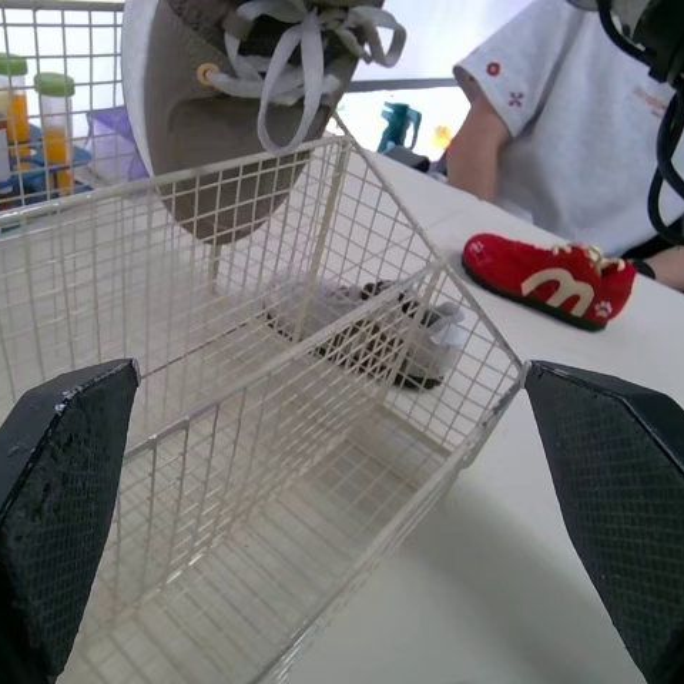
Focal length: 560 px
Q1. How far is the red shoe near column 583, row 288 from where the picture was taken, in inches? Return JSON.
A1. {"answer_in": 21.0}

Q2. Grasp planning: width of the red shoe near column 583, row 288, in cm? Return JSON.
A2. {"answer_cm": 6.3}

